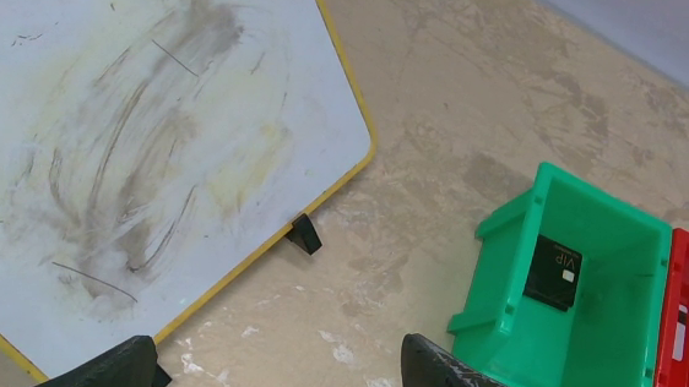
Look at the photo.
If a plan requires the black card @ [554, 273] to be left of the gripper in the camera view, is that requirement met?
no

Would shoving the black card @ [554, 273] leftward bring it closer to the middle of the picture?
yes

